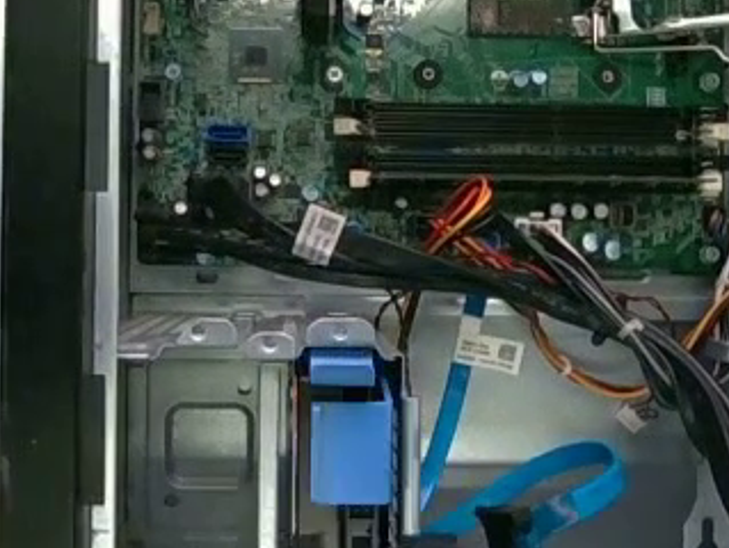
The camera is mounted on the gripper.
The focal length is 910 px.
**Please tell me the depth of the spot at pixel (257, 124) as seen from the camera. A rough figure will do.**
37 centimeters.

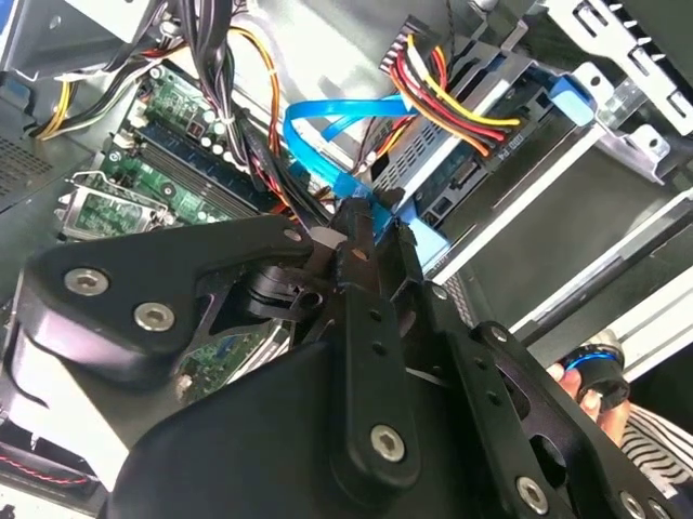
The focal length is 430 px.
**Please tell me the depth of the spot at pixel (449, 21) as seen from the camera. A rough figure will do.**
28 centimeters.

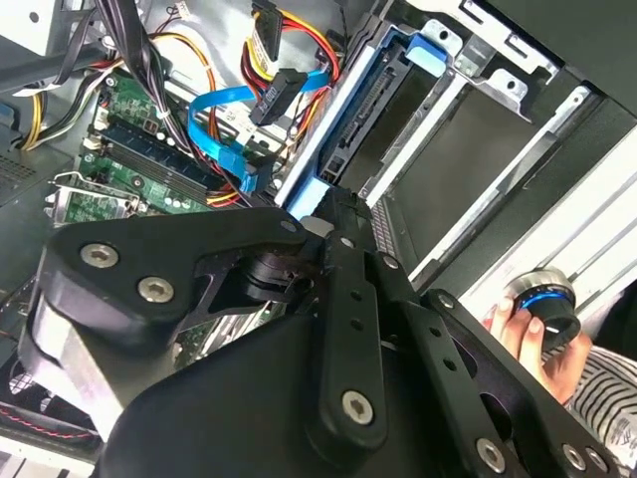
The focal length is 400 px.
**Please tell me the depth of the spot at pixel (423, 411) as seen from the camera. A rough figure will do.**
8 centimeters.

